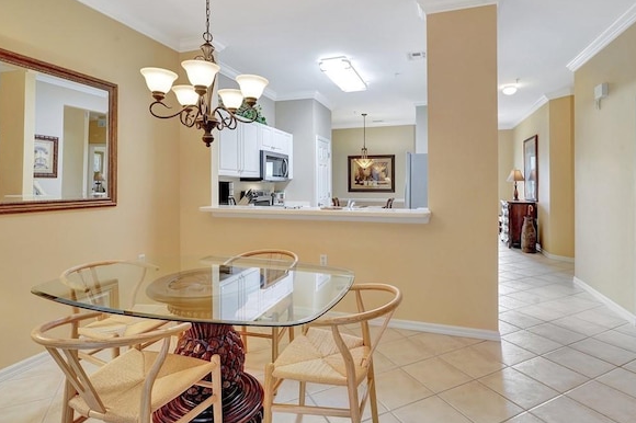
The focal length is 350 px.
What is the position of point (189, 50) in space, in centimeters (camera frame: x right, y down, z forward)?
(-130, -163, 363)

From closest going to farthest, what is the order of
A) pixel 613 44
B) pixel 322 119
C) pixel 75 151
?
1. pixel 75 151
2. pixel 613 44
3. pixel 322 119

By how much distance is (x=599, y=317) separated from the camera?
321 cm

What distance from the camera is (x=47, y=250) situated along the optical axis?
2.54 m

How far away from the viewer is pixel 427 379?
2.20 m

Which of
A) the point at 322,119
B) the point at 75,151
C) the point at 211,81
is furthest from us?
the point at 322,119

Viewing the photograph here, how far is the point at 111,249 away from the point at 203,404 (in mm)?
2052

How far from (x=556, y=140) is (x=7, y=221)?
6.72 meters

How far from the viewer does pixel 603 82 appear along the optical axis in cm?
347

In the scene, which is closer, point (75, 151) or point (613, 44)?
point (75, 151)

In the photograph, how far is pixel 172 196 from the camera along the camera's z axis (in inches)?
145

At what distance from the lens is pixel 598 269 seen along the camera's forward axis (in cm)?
370

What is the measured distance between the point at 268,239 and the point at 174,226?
3.37 feet

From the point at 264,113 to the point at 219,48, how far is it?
1.77m

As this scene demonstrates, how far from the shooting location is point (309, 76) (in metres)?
4.77

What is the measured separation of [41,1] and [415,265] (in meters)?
3.32

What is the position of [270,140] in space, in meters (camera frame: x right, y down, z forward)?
(-0.67, -1.00, 5.03)

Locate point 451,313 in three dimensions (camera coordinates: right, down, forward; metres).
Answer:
(1.09, 0.84, 2.87)

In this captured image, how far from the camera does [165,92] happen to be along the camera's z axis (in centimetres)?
207

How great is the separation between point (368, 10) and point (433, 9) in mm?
534

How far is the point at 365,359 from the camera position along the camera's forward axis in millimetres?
1559

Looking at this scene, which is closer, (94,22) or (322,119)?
(94,22)

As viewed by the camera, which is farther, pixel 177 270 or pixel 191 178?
pixel 191 178
